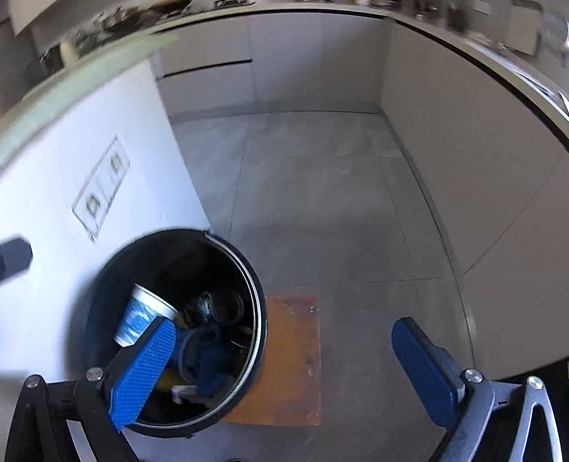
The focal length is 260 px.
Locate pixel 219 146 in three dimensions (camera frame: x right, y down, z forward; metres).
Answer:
(-0.386, -0.511, 1.463)

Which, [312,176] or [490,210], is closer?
[490,210]

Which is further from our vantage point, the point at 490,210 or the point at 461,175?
the point at 461,175

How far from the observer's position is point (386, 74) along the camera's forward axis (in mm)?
1332

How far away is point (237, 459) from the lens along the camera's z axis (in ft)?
1.902

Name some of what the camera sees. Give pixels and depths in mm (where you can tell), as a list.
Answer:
- bin (257, 291)
- brown mat (293, 358): 418 mm
- cup (141, 316)

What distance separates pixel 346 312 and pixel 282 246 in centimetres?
36.2

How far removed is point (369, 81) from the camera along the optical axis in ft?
4.692

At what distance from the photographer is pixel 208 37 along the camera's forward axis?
118.0 cm

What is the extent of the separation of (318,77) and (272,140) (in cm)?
53.0

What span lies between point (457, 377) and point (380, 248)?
1.008 m

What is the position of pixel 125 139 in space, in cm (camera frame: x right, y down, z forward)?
(-31.7, -18.7, 42.5)

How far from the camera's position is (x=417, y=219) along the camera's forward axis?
1090 mm

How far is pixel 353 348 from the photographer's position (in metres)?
0.789

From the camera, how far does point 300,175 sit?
1274 mm

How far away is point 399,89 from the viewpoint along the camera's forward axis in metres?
1.219

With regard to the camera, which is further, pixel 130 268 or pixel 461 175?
pixel 461 175

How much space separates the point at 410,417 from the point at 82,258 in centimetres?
98.6
